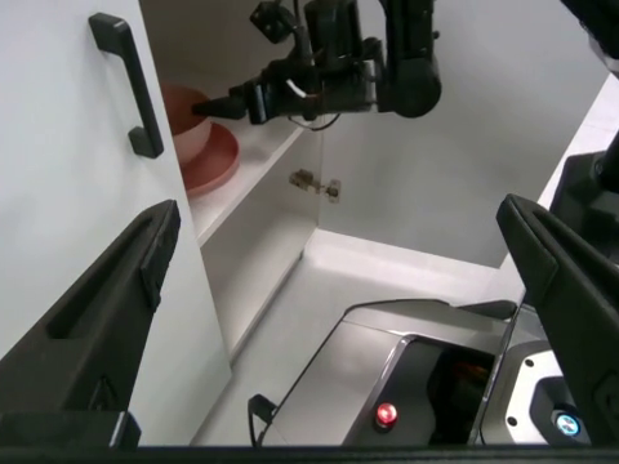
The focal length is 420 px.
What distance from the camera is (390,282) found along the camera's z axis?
0.96m

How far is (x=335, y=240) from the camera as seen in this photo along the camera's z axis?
3.367ft

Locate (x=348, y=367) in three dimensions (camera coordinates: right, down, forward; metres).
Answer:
(0.053, 0.185, 0.565)

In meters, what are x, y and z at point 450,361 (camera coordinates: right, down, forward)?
(0.203, 0.186, 0.596)

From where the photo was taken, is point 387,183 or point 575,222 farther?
point 387,183

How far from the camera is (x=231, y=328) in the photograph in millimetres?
729

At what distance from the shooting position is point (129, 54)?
10.79 inches

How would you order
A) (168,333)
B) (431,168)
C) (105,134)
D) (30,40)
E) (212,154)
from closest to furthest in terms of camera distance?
(30,40) < (105,134) < (168,333) < (212,154) < (431,168)

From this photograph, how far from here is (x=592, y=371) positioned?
0.09 meters

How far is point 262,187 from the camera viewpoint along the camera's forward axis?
2.906 feet

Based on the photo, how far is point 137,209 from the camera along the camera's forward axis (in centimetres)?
35.3

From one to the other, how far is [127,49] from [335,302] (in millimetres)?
718

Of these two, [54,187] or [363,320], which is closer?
[54,187]

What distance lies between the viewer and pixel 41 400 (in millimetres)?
67

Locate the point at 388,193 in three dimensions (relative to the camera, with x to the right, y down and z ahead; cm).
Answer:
(15.0, -7.1, 79.5)

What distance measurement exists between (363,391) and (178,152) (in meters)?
0.39

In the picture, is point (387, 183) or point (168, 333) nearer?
point (168, 333)

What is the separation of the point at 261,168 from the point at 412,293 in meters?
0.53

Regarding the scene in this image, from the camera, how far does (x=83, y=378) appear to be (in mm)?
74

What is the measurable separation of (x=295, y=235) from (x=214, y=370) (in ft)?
1.17

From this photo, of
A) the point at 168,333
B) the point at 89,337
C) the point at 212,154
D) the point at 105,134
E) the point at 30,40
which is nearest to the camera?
the point at 89,337

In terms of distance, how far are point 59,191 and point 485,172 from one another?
638mm

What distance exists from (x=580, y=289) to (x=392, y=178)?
0.69 meters
